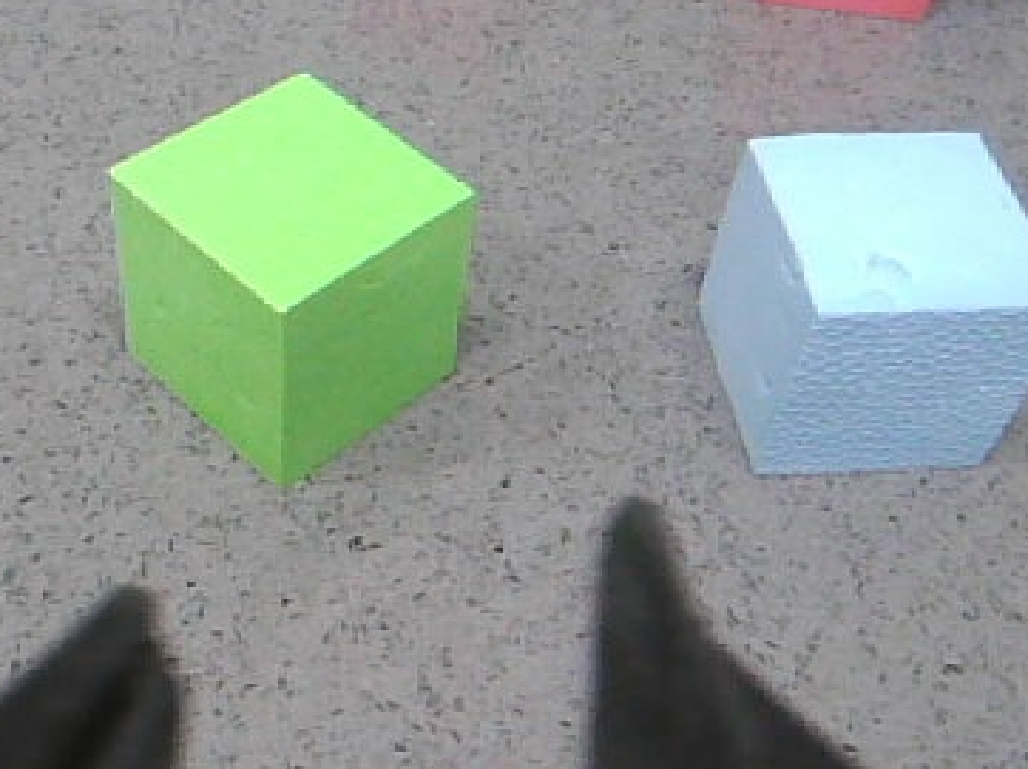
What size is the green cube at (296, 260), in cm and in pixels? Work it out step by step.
Actual size ≈ 8.9 cm
Edge pixels: (145, 365), (435, 165)
Size in pixels = √((435 − 145)² + (365 − 165)²) = 352 px
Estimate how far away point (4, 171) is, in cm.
40.2
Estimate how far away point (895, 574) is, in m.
0.33
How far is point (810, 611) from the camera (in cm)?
32.2
